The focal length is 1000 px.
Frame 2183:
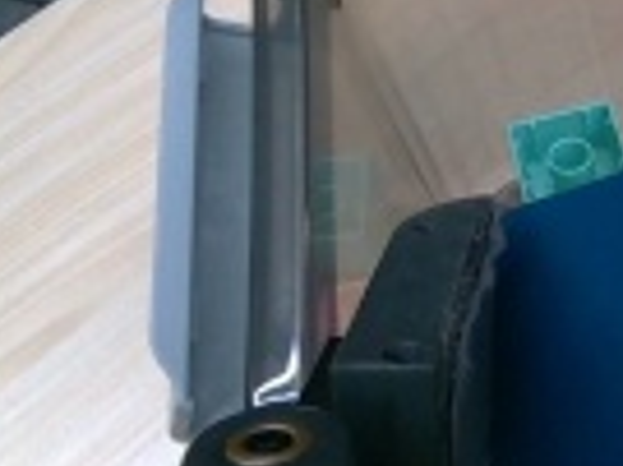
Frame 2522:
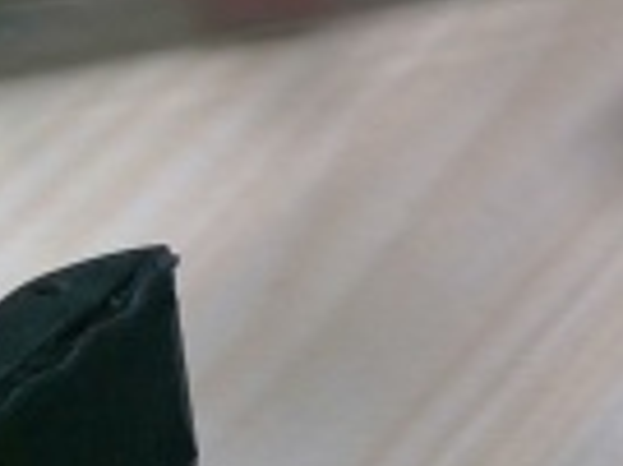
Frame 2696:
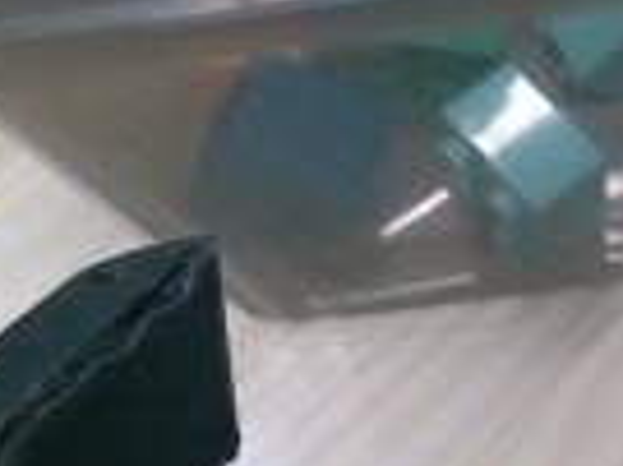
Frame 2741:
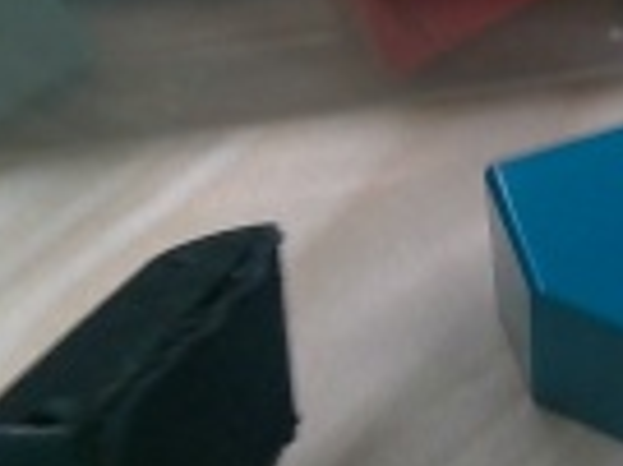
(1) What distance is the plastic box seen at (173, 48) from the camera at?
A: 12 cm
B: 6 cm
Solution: A
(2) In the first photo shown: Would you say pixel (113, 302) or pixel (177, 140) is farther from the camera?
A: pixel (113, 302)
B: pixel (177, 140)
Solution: A
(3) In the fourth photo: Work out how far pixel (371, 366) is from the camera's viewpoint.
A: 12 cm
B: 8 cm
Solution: A
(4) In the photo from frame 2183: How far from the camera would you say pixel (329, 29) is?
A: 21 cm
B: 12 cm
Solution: A
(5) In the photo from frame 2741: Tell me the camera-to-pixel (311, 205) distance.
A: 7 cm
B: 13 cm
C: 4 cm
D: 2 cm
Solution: B
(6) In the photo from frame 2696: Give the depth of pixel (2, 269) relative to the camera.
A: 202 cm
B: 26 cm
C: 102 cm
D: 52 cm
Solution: B
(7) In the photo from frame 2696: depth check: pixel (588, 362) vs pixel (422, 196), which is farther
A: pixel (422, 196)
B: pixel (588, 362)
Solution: B
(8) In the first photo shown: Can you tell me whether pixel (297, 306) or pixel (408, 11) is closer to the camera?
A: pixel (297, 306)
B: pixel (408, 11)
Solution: A
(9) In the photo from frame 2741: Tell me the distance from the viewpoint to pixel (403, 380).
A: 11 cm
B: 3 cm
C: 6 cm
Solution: A
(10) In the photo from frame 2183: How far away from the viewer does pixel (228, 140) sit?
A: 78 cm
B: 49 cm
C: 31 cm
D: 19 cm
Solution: D
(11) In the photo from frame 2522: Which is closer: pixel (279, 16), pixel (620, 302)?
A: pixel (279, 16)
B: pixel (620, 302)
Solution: B
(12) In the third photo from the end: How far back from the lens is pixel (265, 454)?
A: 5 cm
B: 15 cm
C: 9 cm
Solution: B
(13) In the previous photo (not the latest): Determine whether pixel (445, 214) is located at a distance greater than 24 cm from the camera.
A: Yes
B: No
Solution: B
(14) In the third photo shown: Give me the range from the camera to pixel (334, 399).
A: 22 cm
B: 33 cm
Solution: A
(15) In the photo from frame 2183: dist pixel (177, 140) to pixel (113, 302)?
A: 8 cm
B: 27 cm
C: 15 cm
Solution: C
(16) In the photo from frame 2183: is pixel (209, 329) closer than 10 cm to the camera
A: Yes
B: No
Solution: B
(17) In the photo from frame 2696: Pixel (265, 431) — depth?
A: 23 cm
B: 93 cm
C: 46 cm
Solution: A
